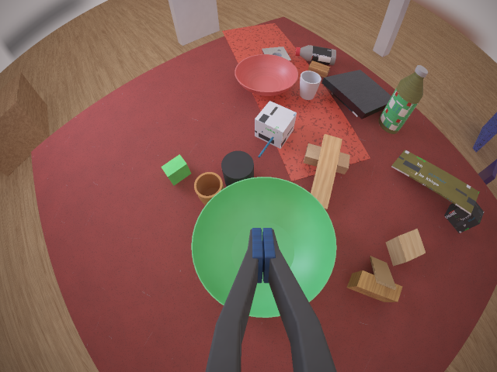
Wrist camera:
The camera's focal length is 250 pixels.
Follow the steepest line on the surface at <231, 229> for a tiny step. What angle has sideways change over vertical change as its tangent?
57°

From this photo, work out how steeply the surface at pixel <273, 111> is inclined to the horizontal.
0°

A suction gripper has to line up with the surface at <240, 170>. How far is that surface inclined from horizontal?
0°

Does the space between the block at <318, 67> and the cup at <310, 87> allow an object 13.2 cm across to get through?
no

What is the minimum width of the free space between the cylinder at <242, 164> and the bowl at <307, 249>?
1.4 cm

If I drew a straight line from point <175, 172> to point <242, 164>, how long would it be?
14.7 cm

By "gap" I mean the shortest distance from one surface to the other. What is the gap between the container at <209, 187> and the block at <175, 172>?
5.2 cm

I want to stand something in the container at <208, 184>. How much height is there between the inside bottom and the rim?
5.9 cm

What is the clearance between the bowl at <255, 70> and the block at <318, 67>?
6.9 cm

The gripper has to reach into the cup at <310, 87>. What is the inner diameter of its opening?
4.9 cm

